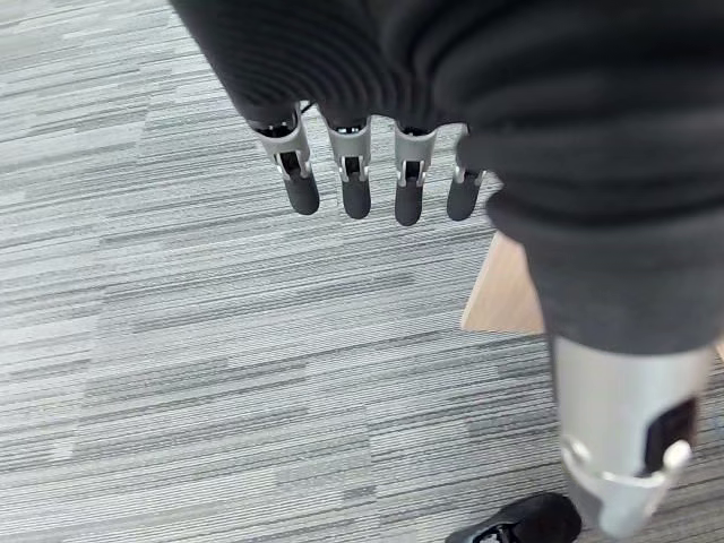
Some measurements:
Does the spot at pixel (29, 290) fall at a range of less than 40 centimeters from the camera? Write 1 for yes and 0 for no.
0

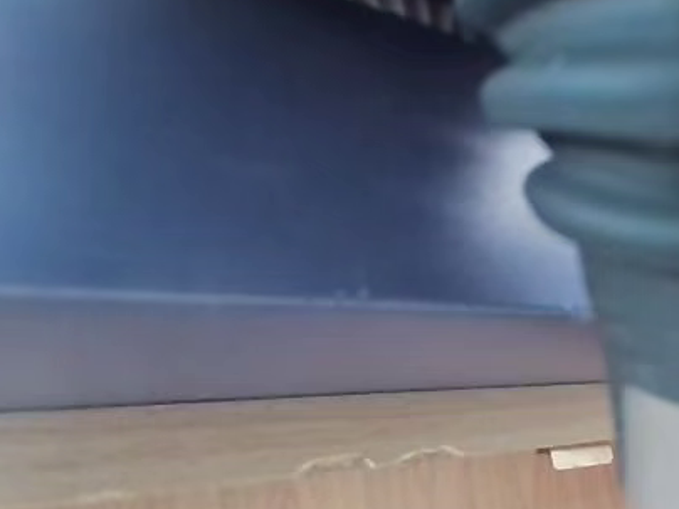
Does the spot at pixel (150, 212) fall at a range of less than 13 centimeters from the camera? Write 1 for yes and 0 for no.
1

